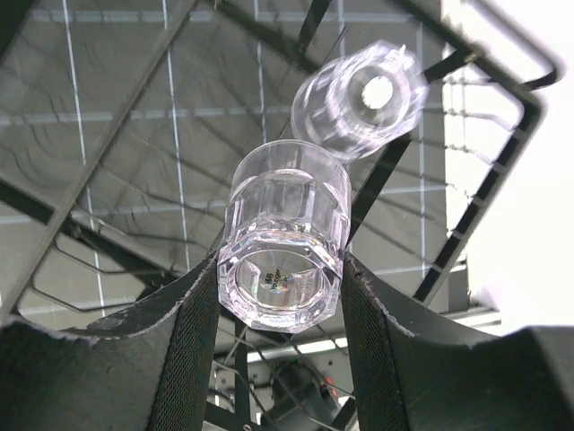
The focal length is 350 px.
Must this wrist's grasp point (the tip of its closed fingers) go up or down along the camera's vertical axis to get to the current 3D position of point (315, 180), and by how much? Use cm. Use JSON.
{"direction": "up", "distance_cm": 3.3}

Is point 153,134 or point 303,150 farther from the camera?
point 153,134

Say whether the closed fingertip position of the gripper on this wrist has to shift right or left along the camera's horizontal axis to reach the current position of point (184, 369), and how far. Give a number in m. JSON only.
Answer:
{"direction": "left", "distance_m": 0.024}

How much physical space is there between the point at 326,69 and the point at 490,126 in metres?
0.367

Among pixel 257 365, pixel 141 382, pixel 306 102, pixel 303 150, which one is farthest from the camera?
pixel 257 365

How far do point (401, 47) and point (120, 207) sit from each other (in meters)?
0.401

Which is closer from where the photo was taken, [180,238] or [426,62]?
[180,238]

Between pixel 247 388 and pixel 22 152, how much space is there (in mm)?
387

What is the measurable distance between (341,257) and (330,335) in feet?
1.215

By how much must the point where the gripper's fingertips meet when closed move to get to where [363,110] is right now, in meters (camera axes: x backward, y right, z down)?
(-0.027, 0.041, -0.070)

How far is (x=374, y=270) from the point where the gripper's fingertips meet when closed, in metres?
0.349

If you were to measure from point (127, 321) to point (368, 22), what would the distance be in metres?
0.468

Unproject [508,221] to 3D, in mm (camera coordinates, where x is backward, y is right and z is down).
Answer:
(-463, 293, 8)

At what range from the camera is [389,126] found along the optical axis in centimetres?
18.0

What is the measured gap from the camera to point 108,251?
1.186 ft

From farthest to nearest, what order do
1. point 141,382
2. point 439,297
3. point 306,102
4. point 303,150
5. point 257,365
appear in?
point 439,297 > point 257,365 > point 306,102 > point 303,150 > point 141,382

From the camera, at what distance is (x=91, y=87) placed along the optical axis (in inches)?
15.44

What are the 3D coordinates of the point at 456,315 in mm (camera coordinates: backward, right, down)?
(-512, 247, 147)

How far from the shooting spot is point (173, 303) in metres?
0.089

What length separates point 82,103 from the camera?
1.287 ft

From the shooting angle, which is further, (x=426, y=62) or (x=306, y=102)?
(x=426, y=62)

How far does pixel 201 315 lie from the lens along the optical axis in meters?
0.108

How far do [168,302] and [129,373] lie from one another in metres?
0.031

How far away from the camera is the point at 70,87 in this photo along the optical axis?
389mm

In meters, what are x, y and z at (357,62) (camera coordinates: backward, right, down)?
(-0.171, 0.034, -0.075)

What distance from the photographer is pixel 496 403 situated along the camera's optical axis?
44 millimetres

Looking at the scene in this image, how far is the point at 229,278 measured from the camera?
0.129 metres
